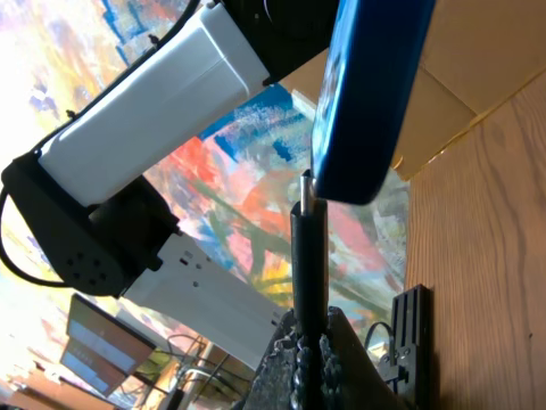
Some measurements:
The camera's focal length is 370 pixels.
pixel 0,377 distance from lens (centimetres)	354.9
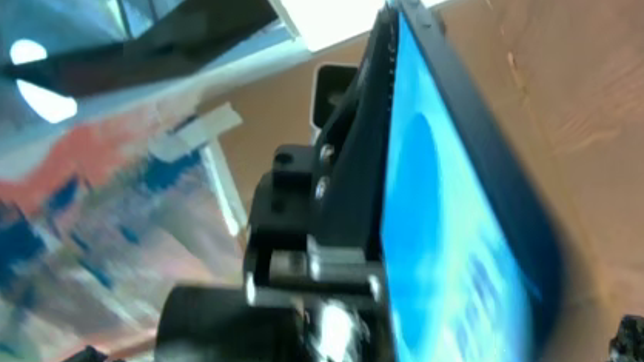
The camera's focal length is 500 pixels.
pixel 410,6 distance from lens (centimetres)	13.3
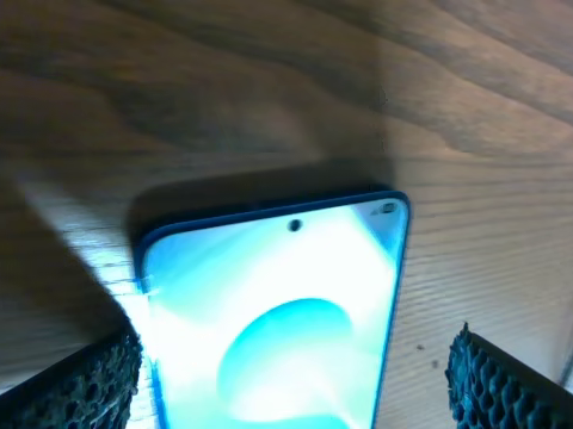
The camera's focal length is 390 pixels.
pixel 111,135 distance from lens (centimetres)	7.7
